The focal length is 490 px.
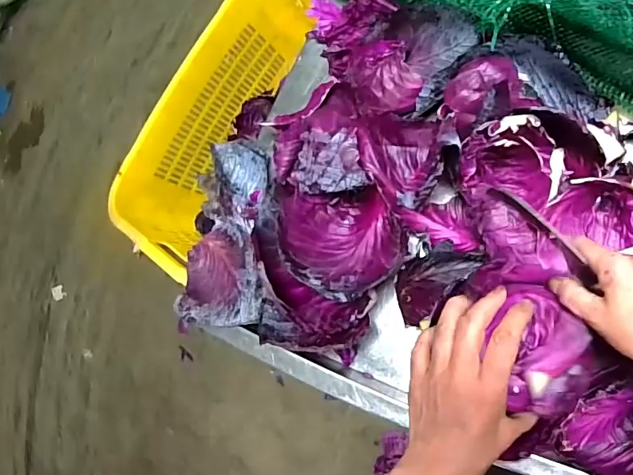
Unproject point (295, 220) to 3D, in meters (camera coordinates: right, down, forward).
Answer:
(-0.021, -0.016, 0.479)

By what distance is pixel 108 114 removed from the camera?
1.850 m

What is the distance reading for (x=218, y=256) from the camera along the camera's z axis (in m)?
0.546

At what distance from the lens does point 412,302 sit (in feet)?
1.443

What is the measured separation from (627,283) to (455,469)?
0.579 feet

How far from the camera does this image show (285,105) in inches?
21.77

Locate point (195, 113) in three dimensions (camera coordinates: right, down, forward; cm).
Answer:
(-27.1, -26.4, 101.5)

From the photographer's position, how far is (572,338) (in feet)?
1.011

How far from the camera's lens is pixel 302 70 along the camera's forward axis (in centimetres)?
55.8

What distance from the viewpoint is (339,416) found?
51.37 inches

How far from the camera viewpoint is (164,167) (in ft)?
3.350

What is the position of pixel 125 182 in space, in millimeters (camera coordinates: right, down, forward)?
(-397, -114, 946)

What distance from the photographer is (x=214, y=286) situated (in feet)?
1.774
